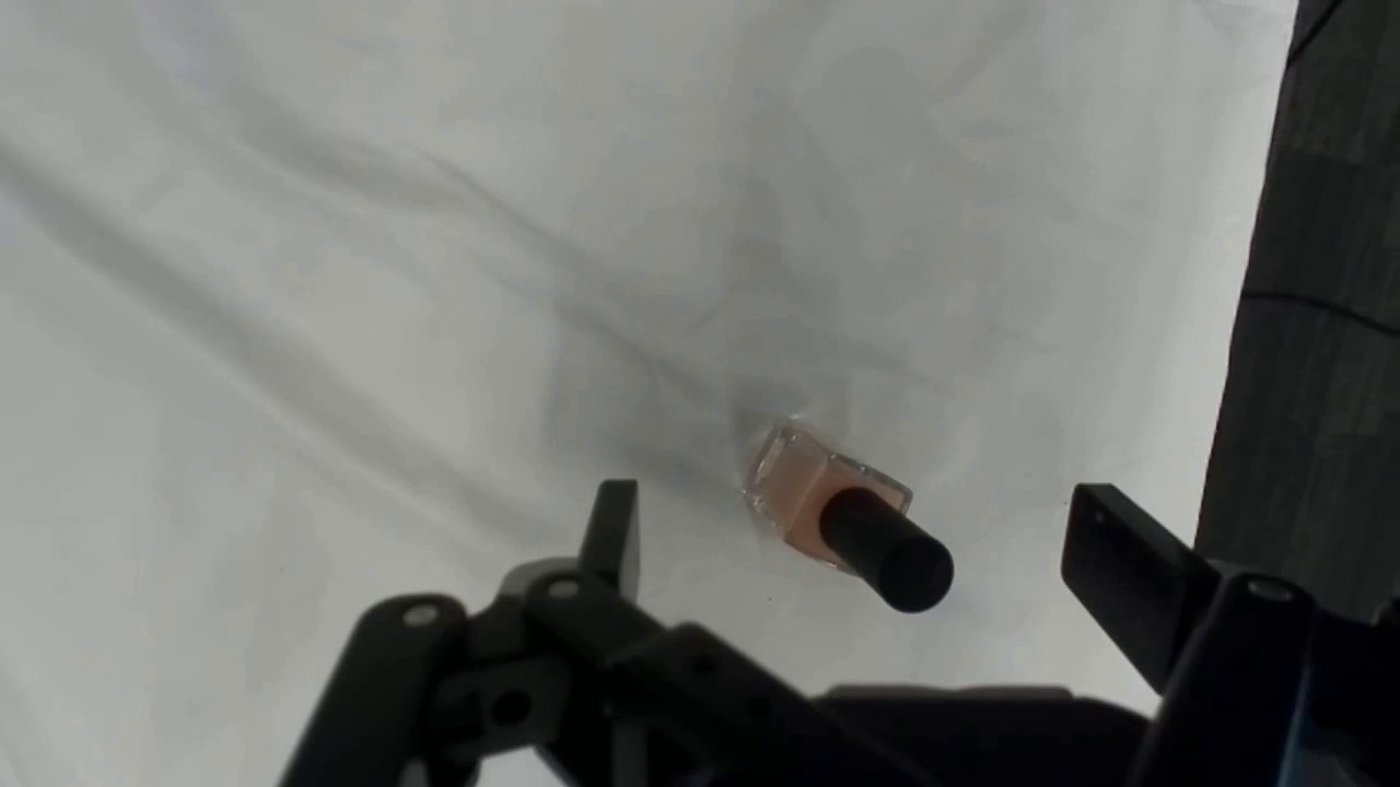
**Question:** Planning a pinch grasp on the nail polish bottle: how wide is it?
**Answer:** For the nail polish bottle, the width is 2.7 cm.

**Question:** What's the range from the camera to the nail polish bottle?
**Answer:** The depth at the nail polish bottle is 20.5 cm.

